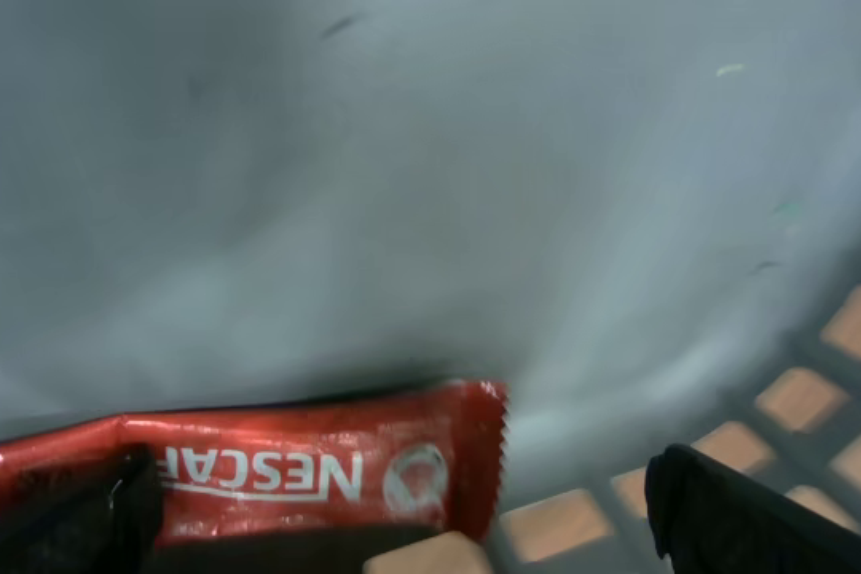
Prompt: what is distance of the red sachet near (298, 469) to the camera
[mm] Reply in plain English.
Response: About 100 millimeters.

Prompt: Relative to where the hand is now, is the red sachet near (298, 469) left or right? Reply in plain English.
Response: Pretty sure it's left.

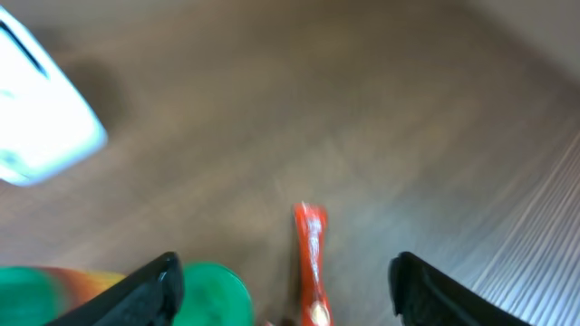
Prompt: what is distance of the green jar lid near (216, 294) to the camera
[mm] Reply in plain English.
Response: About 175 millimeters.

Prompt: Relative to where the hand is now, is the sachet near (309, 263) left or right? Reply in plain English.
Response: Pretty sure it's right.

